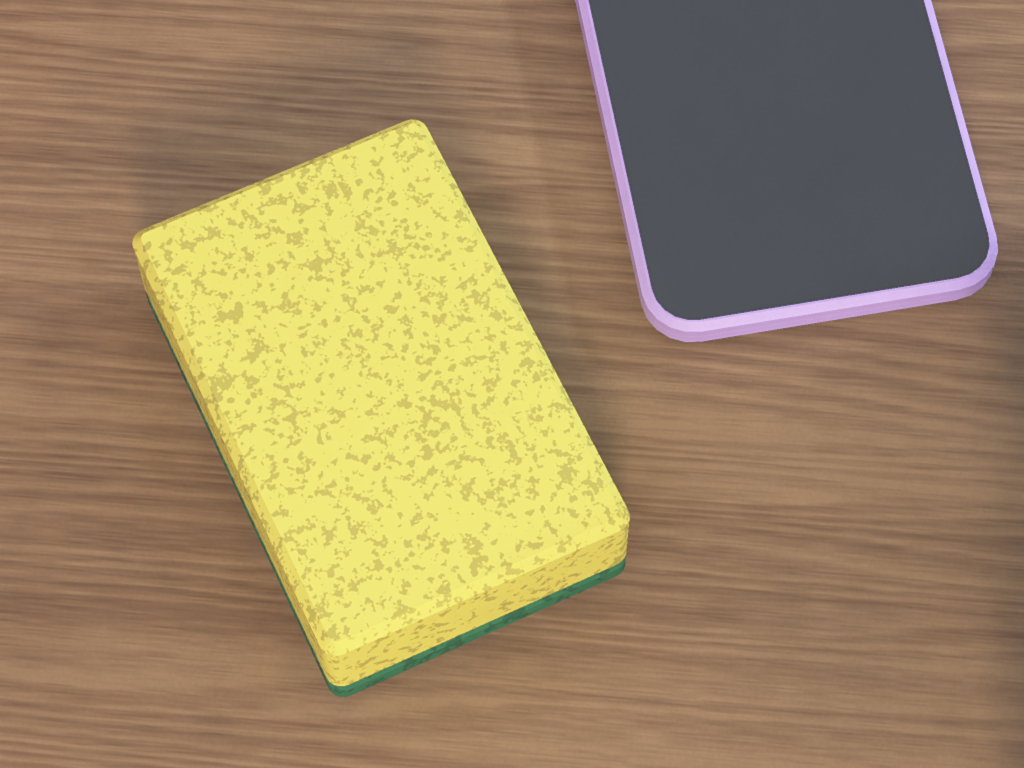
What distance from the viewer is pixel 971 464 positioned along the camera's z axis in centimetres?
58.5

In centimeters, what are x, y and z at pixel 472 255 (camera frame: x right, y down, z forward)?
(-0.8, -2.6, 57.4)

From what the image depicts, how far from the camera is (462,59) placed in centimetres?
62.5

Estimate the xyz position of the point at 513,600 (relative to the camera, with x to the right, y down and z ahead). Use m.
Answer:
(0.000, 0.042, 0.559)

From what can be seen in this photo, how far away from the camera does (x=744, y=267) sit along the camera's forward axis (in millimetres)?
595

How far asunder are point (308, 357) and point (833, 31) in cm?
14.2

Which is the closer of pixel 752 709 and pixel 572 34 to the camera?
pixel 752 709

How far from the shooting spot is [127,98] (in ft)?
2.040

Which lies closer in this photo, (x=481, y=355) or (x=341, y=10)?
(x=481, y=355)

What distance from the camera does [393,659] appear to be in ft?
1.828

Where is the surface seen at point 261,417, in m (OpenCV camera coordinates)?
(-0.049, 0.007, 0.559)

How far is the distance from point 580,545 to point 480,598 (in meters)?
0.022

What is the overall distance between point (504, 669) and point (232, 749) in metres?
0.056

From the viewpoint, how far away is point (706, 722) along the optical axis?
563mm

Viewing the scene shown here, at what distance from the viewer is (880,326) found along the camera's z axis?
59.8 centimetres

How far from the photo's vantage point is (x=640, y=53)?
616mm

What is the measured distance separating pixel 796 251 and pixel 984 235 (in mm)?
40

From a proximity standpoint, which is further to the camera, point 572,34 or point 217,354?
point 572,34

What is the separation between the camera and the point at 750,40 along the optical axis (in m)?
0.617

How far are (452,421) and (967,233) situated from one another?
121 millimetres

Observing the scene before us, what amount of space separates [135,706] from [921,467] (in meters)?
0.167
